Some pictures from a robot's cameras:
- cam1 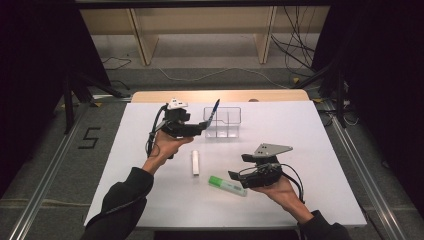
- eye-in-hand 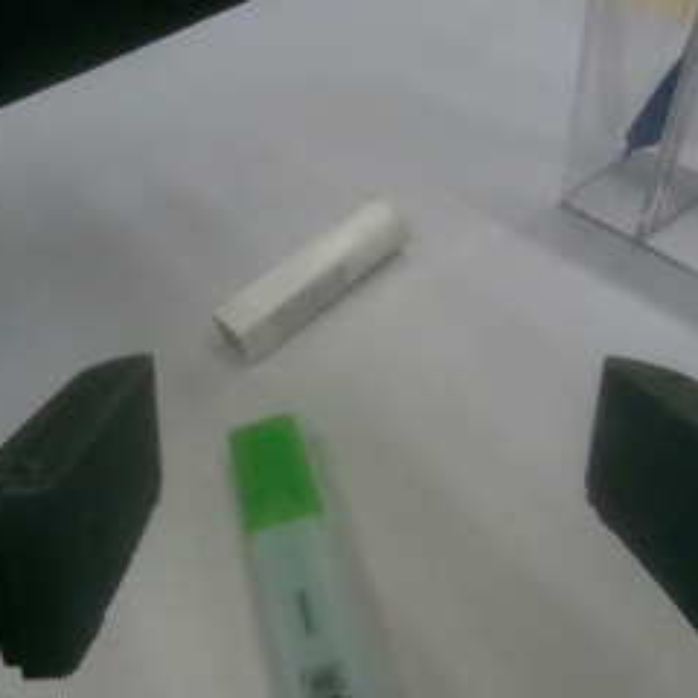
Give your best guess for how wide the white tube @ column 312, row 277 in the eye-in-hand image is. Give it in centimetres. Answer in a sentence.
That'd be about 2.6 cm.
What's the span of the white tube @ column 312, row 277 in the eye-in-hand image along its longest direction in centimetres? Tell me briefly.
9.0 cm or so.
